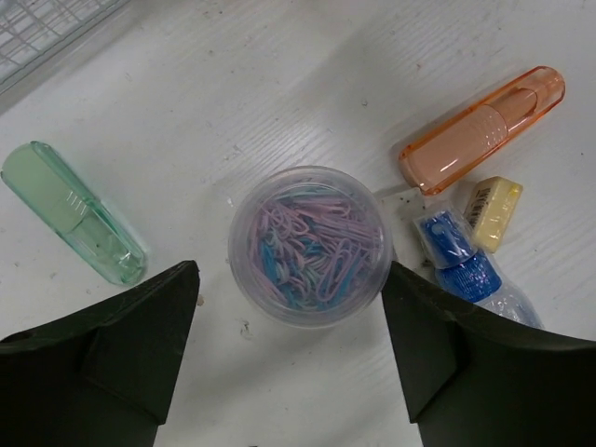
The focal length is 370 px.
hey, in this photo is the little yellow block near (494, 212) on the left or right side of the green highlighter near (75, 225)?
Answer: Right
From the orange highlighter near (483, 129), is the green highlighter near (75, 225) down or up in the frame?
Answer: Down
Horizontal direction for moving the orange highlighter near (483, 129) to the green highlighter near (75, 225)? (left/right)
Answer: Left
Say the robot moves its gripper 0.04 m forward in the direction it's pointing. Would the fingertips end up past where they'd be level with the little yellow block near (494, 212)?
Answer: Yes
